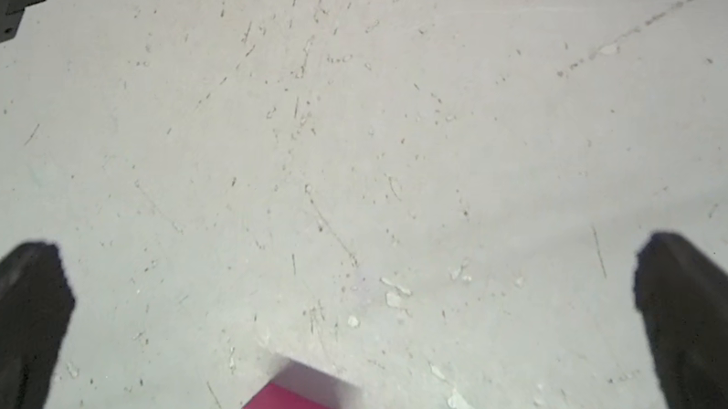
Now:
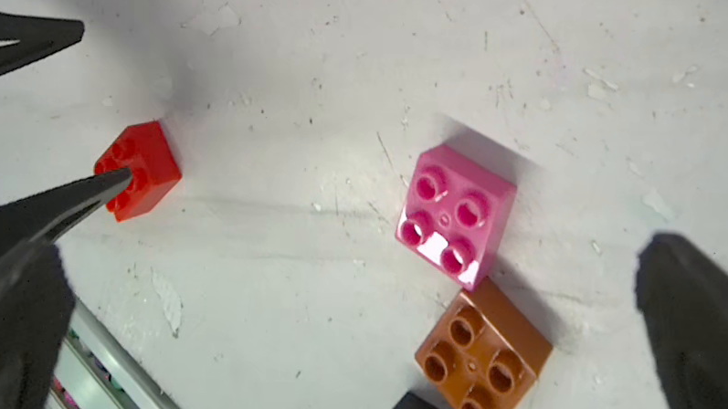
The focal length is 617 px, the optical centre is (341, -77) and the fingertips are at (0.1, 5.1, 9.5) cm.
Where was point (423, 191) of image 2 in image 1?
out of view
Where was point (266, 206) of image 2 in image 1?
out of view
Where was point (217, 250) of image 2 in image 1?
out of view
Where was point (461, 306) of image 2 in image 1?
out of view
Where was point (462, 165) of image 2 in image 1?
[287, 406]
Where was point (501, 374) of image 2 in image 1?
out of view
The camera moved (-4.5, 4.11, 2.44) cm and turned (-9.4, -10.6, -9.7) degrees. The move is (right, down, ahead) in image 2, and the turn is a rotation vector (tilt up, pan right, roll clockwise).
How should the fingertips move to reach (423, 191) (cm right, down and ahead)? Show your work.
Match in image 1: out of view, so can't triangulate
Estimated depth ≈ 22.0 cm
Right of the camera ≈ 3.0 cm
Down from the camera ≈ 8.9 cm
Offset = (right, down, depth) - fingertips = (3.0, 8.9, 22.0) - (0.1, 5.1, 9.5) = (2.9, 3.8, 12.5) cm
Is that point where the fingertips would close? no
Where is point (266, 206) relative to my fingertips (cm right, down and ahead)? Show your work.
Match in image 1: out of view, so can't triangulate
Estimated depth ≈ 28.4 cm
Right of the camera ≈ -3.4 cm
Down from the camera ≈ 12.2 cm
Offset = (right, down, depth) - fingertips = (-3.4, 12.2, 28.4) - (0.1, 5.1, 9.5) = (-3.5, 7.1, 18.9) cm
Is that point where the fingertips would close? no
